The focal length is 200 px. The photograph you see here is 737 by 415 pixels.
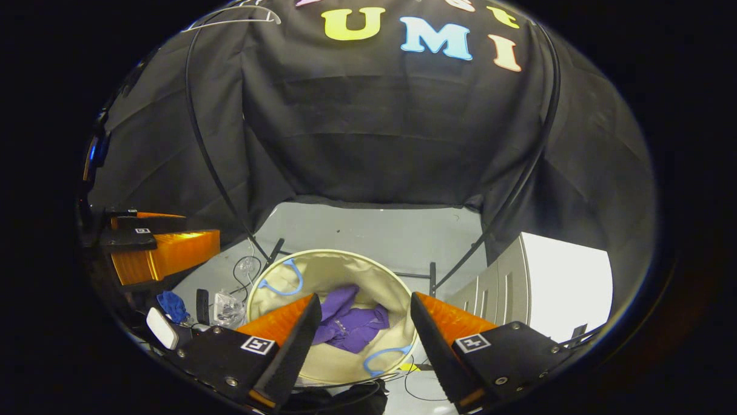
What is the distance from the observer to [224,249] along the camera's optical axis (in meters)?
0.84

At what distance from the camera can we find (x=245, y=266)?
2.605ft

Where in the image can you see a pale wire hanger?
(230, 16)

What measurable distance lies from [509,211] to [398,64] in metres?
1.15

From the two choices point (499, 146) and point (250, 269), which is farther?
point (499, 146)

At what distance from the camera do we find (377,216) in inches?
45.02

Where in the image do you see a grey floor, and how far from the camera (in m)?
(376,232), 1.053 m

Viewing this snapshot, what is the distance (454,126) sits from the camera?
2.830ft

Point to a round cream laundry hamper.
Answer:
[333, 270]

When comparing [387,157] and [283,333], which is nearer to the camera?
[283,333]

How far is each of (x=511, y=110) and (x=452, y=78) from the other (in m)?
0.40

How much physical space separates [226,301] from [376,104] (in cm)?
125.5

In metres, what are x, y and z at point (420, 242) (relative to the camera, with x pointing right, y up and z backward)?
(0.279, -0.217, -1.007)

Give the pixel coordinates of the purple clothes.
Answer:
[349, 323]

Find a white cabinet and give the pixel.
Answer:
[558, 283]

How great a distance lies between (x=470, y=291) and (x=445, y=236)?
527mm

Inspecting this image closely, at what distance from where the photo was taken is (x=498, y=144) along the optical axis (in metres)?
0.90

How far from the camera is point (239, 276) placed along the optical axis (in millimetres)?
748

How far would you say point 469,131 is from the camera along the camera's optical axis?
87.0 cm

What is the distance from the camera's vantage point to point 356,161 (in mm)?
1046

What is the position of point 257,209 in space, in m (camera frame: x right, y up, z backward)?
(-0.655, -0.009, -1.014)

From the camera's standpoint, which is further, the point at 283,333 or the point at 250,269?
the point at 250,269
